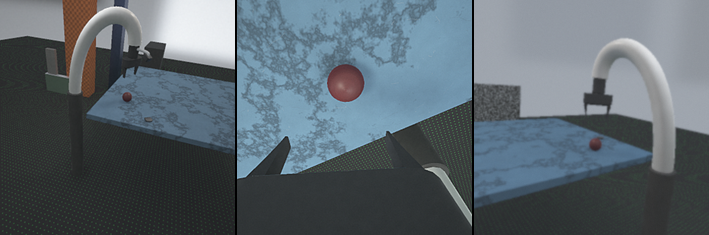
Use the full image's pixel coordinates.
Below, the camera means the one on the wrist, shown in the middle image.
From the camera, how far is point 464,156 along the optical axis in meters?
1.35

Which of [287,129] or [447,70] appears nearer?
[447,70]

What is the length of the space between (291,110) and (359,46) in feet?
0.55

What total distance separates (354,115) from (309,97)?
0.09m

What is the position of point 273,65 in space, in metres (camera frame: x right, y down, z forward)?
(-0.132, -0.084, 0.249)

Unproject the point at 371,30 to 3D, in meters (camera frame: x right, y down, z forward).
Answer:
(0.024, -0.126, 0.231)

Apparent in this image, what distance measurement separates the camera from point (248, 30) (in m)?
0.22

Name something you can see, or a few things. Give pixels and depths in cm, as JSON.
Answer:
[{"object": "ball", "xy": [346, 82], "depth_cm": 21.4}]

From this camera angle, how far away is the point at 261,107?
0.944 ft

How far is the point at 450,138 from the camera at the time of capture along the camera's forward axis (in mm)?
1234

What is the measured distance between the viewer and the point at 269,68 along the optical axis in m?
0.25

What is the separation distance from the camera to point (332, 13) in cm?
21.7

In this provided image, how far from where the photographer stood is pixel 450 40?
0.24 meters

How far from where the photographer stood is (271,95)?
276mm

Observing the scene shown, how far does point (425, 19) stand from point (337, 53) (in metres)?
0.13

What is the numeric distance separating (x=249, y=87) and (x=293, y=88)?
75mm
